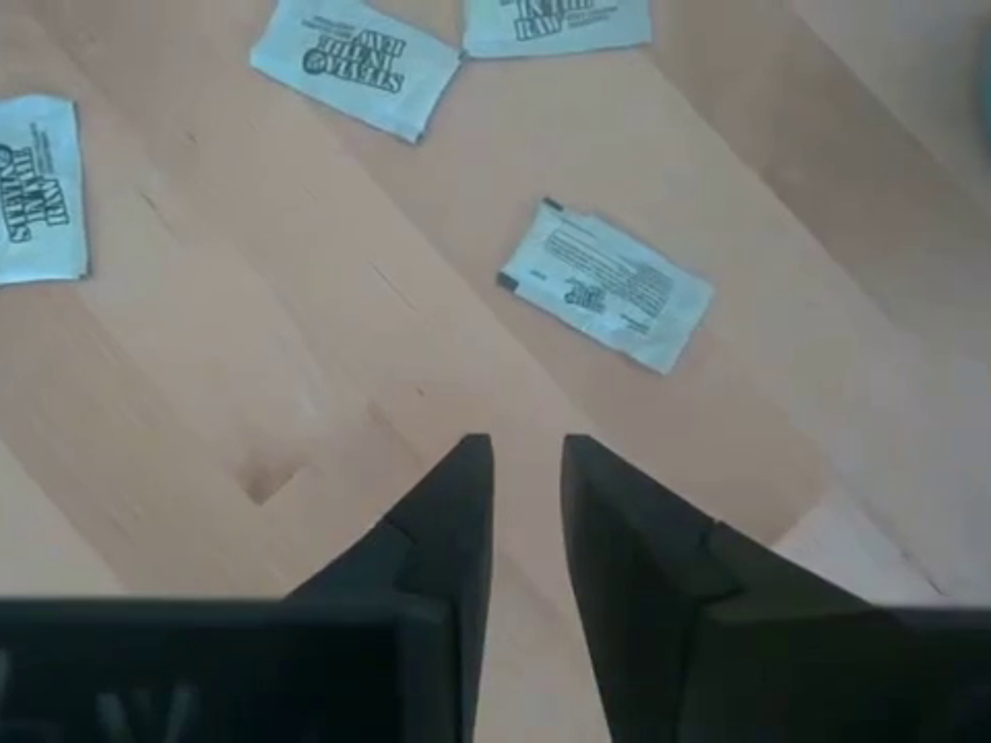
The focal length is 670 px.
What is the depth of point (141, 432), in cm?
20.4
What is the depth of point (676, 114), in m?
0.22
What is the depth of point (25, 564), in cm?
19.9
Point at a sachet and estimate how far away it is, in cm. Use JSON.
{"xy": [608, 285], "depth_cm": 21.1}
